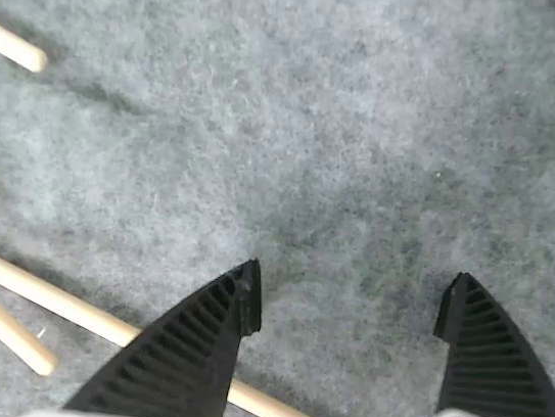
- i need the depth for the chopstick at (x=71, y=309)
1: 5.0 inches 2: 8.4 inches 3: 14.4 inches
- 1
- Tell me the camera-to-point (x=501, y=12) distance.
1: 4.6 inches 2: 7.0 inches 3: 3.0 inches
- 1
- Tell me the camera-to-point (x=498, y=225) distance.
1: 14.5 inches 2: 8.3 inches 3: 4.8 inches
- 3
